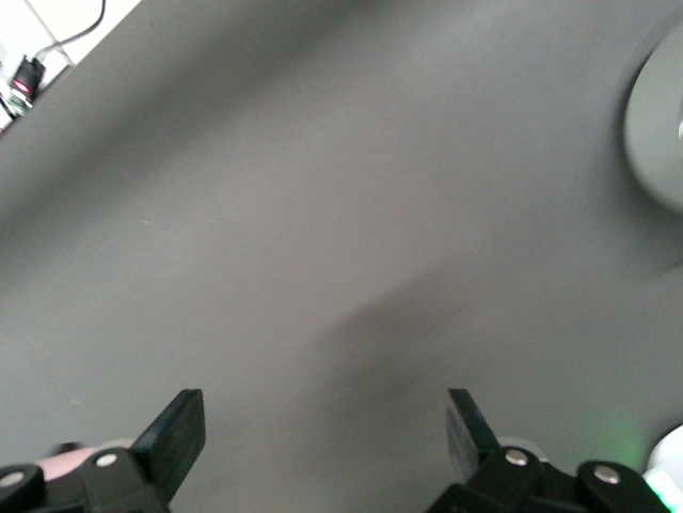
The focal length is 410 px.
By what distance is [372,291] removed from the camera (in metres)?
0.627

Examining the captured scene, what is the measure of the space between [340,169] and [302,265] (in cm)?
15.7

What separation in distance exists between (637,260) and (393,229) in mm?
332

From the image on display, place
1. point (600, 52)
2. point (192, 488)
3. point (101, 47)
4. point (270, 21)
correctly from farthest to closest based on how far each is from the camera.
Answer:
point (192, 488) → point (101, 47) → point (270, 21) → point (600, 52)

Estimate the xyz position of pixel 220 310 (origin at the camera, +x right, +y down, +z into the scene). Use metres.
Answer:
(-0.204, 0.086, 0.678)

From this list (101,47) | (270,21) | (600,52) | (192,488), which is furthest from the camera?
(192,488)

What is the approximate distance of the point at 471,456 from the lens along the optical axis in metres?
0.119

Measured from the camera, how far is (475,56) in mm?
525

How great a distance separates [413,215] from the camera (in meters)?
0.588

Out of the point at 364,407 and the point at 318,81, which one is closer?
the point at 318,81

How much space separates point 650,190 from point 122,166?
755 millimetres

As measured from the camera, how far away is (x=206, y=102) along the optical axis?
0.597 m

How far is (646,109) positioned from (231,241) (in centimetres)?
56.7

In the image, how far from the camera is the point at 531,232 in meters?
0.567

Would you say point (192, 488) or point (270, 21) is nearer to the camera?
point (270, 21)

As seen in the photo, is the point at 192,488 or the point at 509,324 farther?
the point at 192,488

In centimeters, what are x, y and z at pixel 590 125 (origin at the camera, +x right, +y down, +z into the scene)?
(31.4, -16.9, 52.2)

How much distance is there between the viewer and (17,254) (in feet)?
2.359

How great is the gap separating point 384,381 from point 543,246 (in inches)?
12.34

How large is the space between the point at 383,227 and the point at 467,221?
0.118 meters

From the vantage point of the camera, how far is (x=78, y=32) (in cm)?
60.4

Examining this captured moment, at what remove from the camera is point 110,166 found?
2.122 ft

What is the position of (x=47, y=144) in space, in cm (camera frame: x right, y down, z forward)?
(-47.6, -18.2, 65.6)
